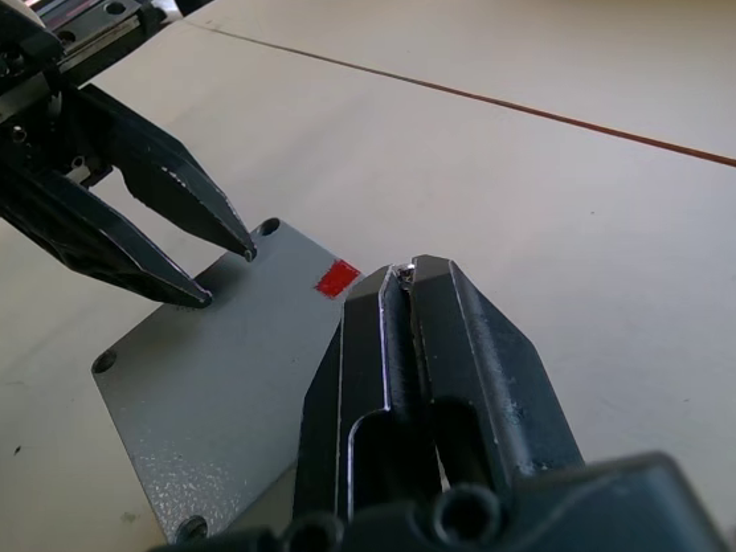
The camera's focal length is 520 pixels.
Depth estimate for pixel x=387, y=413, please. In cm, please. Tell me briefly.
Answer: 6.4 centimetres.
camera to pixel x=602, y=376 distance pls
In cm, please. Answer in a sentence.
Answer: It's about 14.8 centimetres away.
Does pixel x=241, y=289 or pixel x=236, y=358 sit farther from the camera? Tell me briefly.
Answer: pixel x=241, y=289
